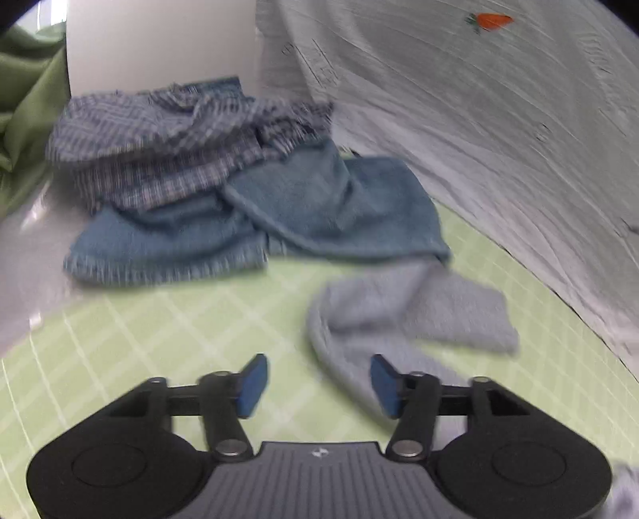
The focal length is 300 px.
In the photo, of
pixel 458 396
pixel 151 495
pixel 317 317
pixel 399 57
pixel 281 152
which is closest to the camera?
pixel 151 495

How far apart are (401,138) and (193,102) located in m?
0.333

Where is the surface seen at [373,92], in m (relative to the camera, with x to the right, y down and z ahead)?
(0.097, -0.351, 0.435)

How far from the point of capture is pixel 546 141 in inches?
11.76

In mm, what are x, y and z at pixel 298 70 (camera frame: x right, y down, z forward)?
(-38, -438, 474)

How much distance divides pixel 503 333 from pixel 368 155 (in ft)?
1.189

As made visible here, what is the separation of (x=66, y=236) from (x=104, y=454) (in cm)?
34.1

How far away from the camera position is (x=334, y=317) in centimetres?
22.0

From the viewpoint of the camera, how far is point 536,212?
0.363 metres

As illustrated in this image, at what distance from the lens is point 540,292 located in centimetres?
34.3

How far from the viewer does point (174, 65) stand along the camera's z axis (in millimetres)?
374

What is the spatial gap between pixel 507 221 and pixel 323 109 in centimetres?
37.6

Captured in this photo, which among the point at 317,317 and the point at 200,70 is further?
the point at 200,70

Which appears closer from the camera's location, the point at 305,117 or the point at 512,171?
the point at 512,171

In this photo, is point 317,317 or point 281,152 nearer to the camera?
point 317,317

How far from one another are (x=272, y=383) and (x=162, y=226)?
0.190 metres

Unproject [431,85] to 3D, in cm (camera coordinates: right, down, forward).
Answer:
(18.1, -32.8, 36.7)

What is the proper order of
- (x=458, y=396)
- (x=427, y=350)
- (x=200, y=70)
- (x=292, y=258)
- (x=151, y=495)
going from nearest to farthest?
(x=151, y=495) → (x=458, y=396) → (x=427, y=350) → (x=292, y=258) → (x=200, y=70)

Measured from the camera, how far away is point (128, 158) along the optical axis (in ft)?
0.807

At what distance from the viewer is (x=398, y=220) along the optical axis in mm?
351

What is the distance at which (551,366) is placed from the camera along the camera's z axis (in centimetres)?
26.4

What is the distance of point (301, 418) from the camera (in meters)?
0.200

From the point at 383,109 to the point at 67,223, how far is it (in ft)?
1.695
